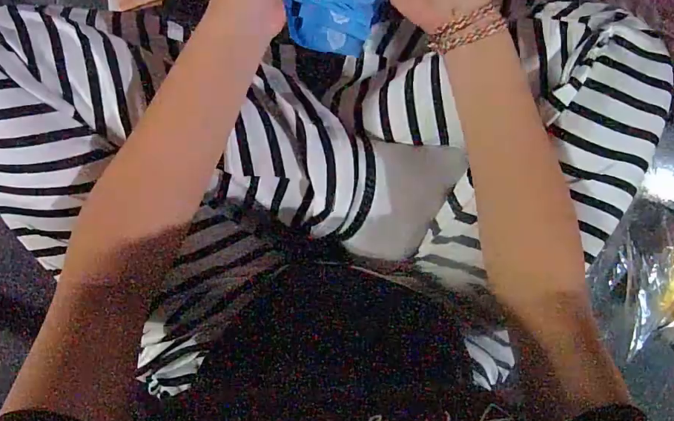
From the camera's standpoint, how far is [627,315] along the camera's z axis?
1.280 feet

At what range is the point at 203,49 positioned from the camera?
288 mm

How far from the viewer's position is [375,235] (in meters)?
0.385

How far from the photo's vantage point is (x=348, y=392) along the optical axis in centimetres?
36.0
